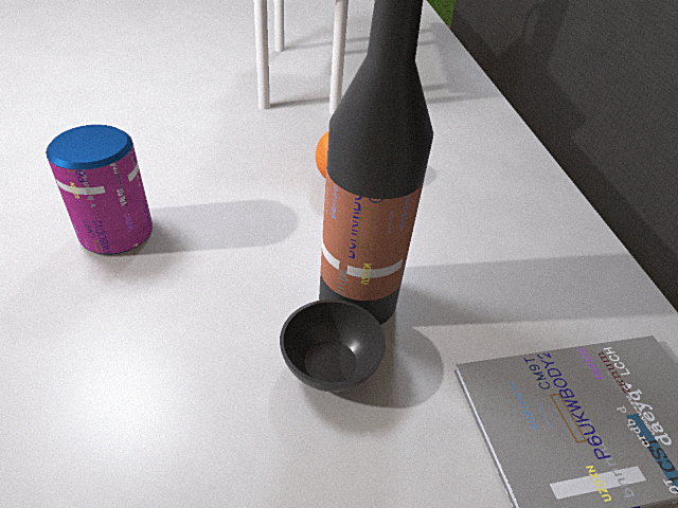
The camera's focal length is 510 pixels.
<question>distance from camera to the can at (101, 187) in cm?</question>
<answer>~45.9 cm</answer>
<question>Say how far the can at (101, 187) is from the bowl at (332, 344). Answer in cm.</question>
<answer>~25.1 cm</answer>
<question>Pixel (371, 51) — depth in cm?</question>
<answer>~32.3 cm</answer>
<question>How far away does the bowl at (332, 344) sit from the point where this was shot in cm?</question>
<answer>~44.9 cm</answer>
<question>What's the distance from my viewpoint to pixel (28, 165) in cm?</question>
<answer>~61.7 cm</answer>
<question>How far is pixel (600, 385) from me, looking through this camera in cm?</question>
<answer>~42.9 cm</answer>
